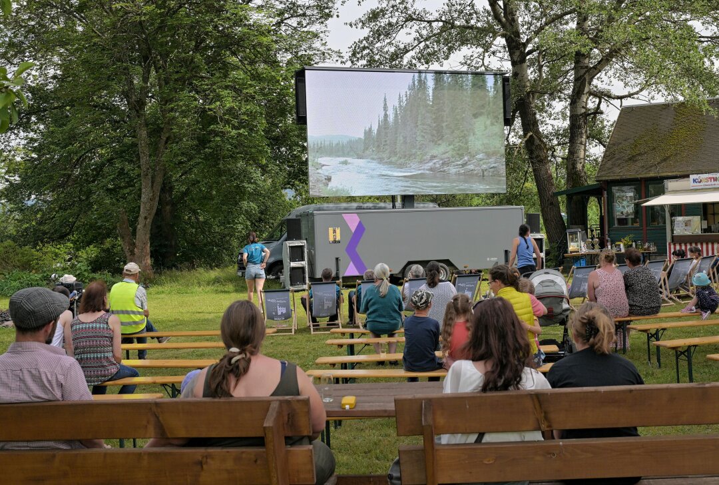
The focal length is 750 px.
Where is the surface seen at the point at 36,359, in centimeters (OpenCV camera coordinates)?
(-136, 49, 315)

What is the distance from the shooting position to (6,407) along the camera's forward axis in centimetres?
299

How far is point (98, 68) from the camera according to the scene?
22531mm

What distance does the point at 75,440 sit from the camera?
311cm

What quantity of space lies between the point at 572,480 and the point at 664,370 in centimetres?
511

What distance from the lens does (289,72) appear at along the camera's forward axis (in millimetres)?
24000

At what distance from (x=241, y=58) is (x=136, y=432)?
2241 centimetres

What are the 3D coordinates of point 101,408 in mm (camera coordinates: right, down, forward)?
(-1014, 650, 2936)

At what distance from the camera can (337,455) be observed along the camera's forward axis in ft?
16.9

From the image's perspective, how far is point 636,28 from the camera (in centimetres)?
2030

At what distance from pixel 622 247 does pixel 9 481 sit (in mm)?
21525

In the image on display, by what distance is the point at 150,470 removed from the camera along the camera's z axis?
288 cm

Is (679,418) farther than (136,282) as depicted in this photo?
No

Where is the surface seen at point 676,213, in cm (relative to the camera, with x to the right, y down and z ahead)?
(947, -87, 2234)

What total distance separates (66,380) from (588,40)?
19464 millimetres

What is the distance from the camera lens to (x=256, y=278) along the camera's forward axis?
1412cm

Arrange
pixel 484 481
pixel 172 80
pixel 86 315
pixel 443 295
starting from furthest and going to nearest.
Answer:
pixel 172 80
pixel 443 295
pixel 86 315
pixel 484 481

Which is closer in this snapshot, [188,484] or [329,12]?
[188,484]

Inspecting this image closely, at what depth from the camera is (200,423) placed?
9.51 feet

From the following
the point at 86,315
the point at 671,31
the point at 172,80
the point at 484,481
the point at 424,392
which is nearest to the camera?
the point at 484,481

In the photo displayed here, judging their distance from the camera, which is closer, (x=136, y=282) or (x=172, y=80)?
(x=136, y=282)

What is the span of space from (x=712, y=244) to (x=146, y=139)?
1707 cm

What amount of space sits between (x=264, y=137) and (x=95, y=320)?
19.3m
